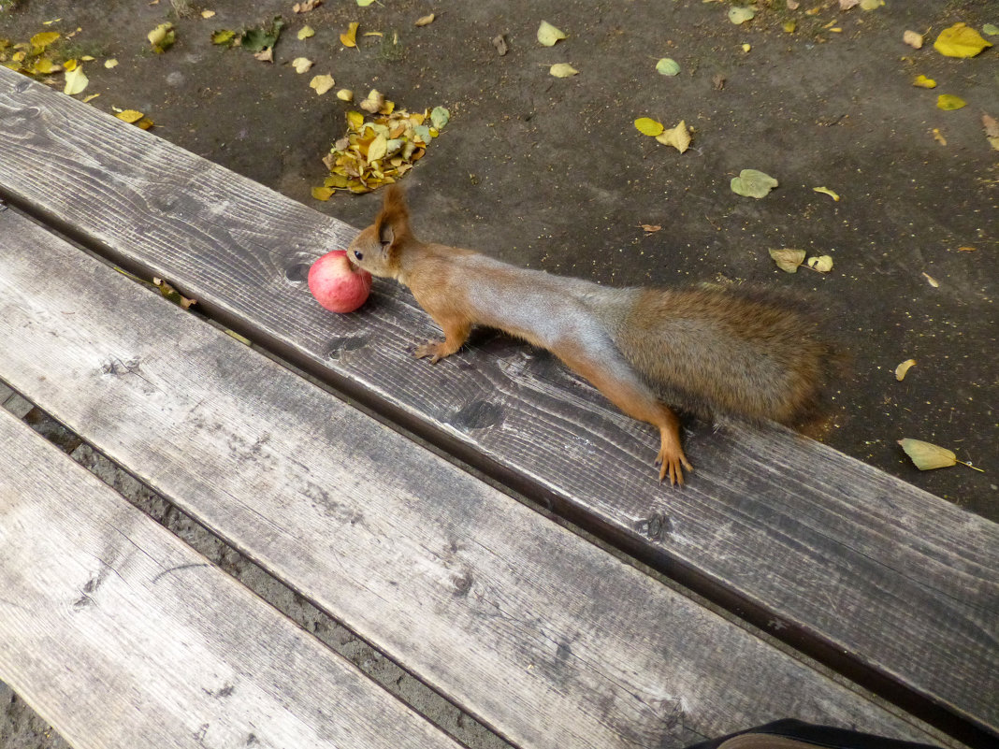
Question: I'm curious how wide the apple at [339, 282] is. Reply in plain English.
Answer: 0.050 m wide.

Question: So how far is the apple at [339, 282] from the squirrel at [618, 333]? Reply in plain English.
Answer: I get 0.218 m.

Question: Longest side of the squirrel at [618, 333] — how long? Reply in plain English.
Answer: Best guess, 0.354 m.

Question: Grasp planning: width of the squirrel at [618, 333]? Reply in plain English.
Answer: About 0.077 m.

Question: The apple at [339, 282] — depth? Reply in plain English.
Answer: 0.620 m from the camera.

